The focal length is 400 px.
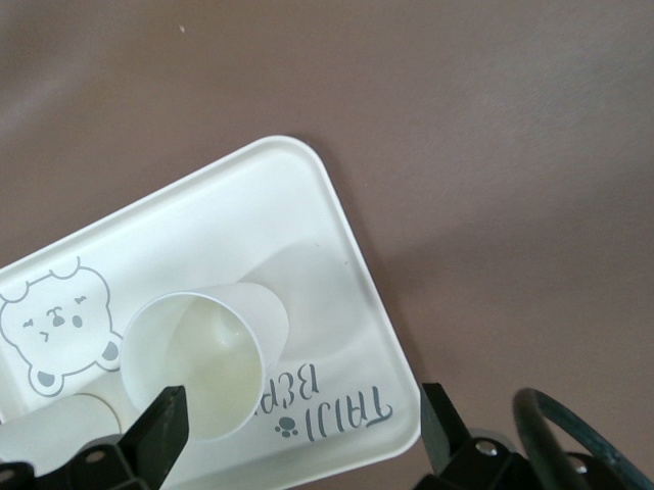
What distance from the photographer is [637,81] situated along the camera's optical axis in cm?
22.3

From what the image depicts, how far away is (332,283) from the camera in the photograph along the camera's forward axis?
10.29 inches

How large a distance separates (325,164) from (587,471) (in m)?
0.207

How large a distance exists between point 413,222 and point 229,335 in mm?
148

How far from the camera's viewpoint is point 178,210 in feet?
0.901

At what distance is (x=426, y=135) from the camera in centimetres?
24.5

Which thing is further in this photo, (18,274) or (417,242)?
(18,274)

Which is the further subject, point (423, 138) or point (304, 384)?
point (304, 384)

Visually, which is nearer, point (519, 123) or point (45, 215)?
point (519, 123)

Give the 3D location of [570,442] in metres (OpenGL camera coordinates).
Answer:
(0.129, -0.105, -0.209)

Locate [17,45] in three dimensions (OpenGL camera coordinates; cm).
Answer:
(-22.8, 14.7, -28.7)

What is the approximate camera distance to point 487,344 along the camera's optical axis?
249 mm

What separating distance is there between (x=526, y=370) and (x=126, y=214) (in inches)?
11.22

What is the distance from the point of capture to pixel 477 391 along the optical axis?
0.828 feet

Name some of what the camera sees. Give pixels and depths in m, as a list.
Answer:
- cup [199,361]: 0.244 m
- tray [205,226]: 0.272 m

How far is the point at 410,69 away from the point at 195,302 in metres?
0.197

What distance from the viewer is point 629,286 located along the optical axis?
0.761 ft

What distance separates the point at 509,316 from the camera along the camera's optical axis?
246 millimetres
